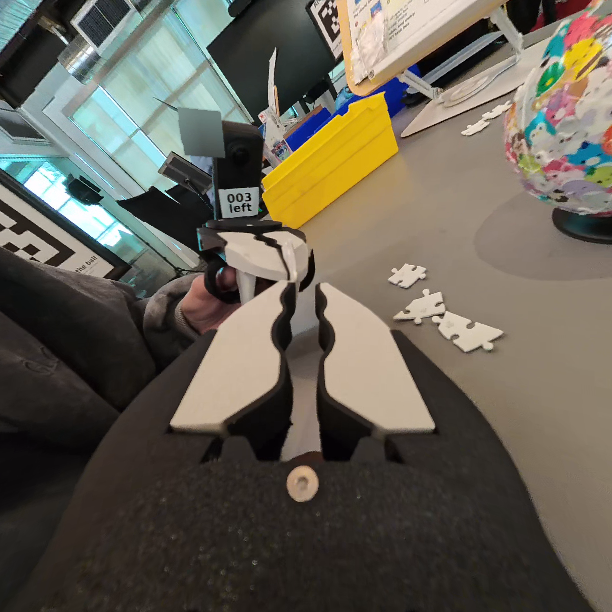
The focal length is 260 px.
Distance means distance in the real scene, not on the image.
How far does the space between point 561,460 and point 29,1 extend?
4.173 meters

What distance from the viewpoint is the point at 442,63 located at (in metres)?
0.641

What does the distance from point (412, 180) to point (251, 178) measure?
272 mm

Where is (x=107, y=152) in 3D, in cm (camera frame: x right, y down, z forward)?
(-320.5, -248.0, 414.1)

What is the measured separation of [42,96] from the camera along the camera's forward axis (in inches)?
134.07

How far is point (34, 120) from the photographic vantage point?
3470 mm

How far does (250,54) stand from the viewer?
2913mm

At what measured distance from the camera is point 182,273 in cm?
429.1

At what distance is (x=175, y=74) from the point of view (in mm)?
3815

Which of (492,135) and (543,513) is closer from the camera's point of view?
(543,513)

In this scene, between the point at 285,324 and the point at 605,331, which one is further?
the point at 605,331

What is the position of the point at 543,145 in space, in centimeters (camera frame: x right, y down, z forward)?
(13.0, -8.8, 14.1)

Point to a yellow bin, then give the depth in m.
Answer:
(331, 165), 0.501 m

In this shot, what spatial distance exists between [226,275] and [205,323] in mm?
97

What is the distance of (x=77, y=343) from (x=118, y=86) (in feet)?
17.697

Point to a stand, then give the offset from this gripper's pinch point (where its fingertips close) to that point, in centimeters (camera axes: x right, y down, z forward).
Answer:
(414, 33), offset (17.0, -41.6, 25.9)

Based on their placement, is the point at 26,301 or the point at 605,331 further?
the point at 26,301

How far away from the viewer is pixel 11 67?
10.161 ft

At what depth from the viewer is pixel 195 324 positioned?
11.32 inches
